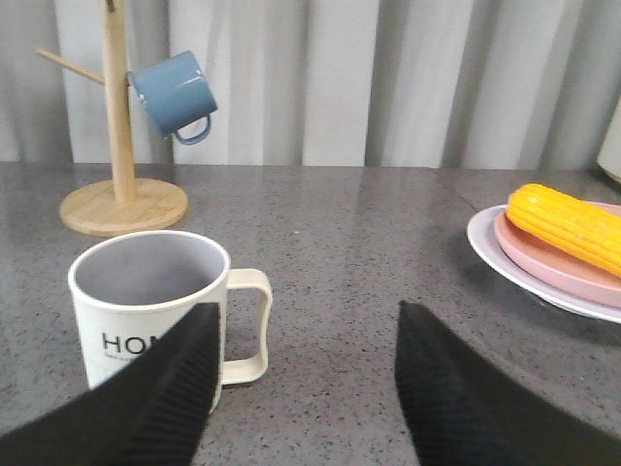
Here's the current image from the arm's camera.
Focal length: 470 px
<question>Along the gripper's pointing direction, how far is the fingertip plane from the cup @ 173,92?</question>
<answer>390 millimeters</answer>
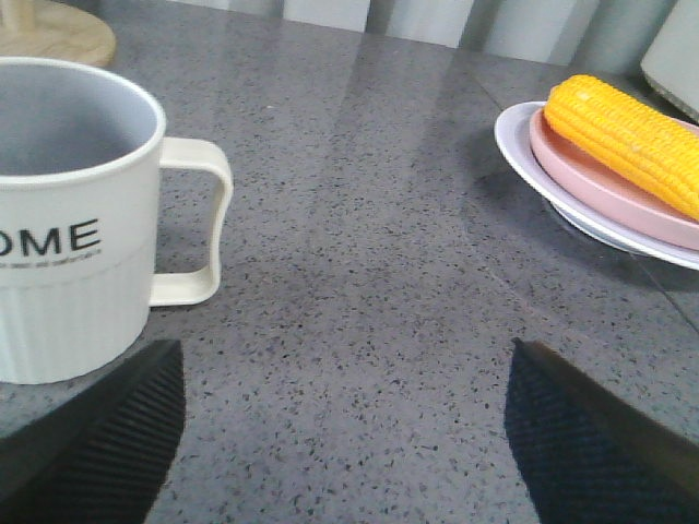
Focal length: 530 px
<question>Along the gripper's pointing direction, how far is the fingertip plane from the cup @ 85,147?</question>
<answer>128 millimeters</answer>
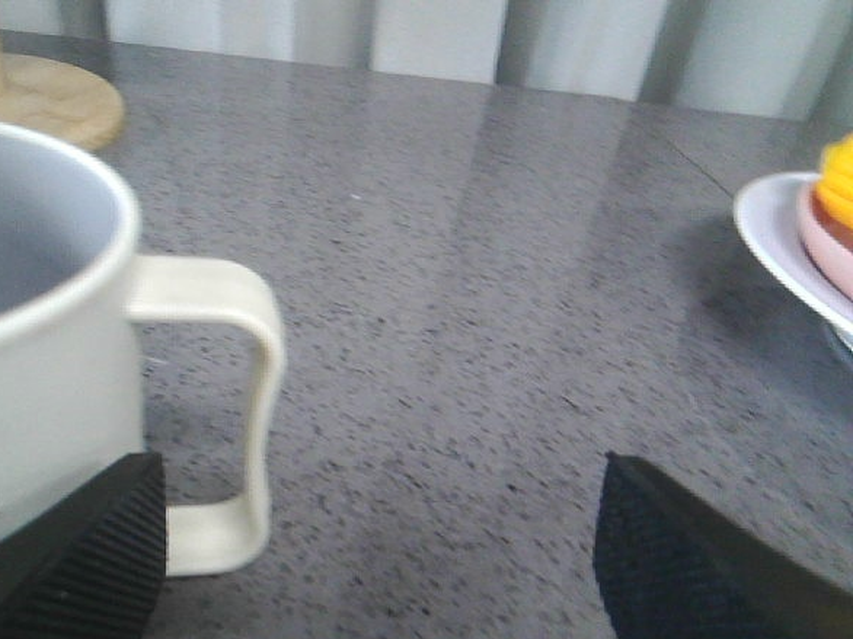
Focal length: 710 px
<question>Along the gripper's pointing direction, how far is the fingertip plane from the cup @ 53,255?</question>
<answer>51 millimeters</answer>
